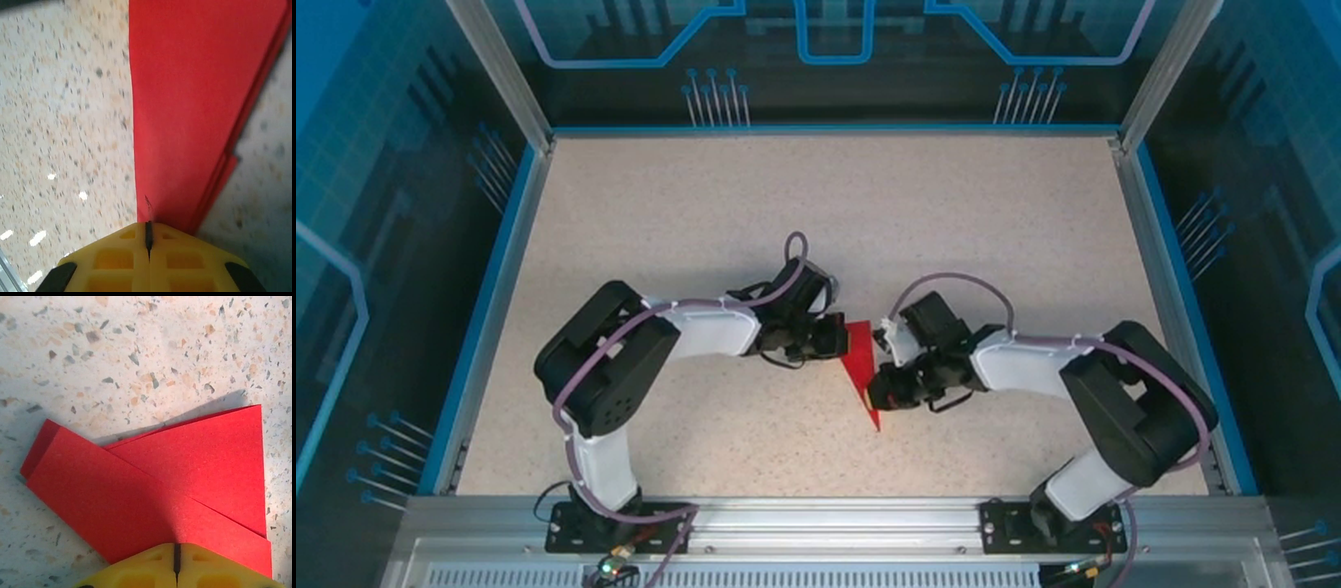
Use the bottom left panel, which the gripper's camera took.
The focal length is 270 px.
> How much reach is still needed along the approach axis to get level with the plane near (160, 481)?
5 millimetres
